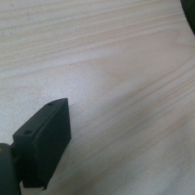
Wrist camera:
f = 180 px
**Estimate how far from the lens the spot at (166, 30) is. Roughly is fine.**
144 mm.

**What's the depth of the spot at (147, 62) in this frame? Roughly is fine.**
131 mm.

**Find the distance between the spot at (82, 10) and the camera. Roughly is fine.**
131 mm.

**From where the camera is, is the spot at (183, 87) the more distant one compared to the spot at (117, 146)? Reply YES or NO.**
YES.

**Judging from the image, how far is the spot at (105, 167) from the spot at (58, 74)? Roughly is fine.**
64 mm.

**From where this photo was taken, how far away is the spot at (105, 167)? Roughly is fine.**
105 mm.

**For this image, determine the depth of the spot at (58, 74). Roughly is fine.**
114 mm.

